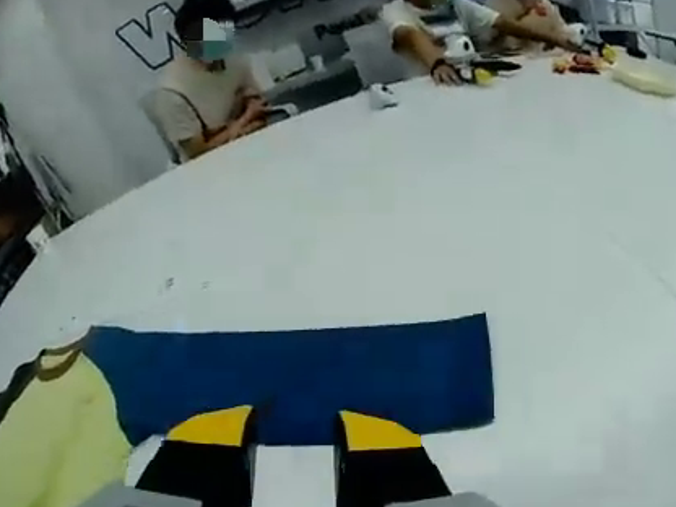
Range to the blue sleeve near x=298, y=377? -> 25.7 centimetres
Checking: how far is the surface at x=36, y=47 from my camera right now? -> 140.1 centimetres
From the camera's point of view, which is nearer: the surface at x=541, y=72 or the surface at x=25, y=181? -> the surface at x=541, y=72
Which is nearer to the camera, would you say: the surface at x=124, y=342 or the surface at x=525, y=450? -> the surface at x=525, y=450
